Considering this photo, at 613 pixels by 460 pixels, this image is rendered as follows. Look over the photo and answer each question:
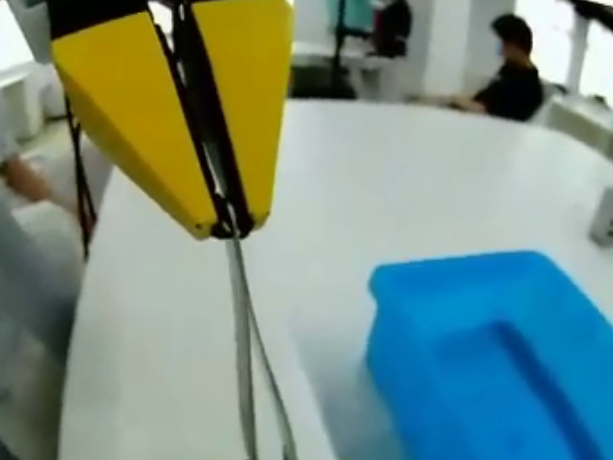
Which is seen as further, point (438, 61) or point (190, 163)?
point (438, 61)

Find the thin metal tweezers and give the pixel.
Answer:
(245, 346)

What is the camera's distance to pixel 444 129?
2.087ft

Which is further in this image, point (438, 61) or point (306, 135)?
point (438, 61)

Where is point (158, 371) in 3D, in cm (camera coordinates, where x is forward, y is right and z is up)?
(16.8, -7.3, -6.9)

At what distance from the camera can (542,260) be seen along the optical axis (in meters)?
0.190

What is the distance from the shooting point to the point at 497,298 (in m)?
0.199

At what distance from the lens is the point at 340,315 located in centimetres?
21.5

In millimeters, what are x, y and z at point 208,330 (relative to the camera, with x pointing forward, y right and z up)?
(196, -53, -54)

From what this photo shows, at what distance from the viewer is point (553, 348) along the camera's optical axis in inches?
6.94

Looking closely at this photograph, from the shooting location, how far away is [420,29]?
3.872 meters

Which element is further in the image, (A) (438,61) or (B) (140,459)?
(A) (438,61)

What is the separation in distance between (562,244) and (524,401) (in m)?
0.234

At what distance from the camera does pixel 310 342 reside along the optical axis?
0.196 meters

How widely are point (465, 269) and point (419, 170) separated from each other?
27.5 cm

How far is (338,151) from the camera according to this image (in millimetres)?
462

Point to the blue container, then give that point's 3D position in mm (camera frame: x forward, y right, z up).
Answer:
(526, 426), at (149, 115, -94)

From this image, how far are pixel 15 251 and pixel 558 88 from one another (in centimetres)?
590.5

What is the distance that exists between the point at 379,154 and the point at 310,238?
227 mm
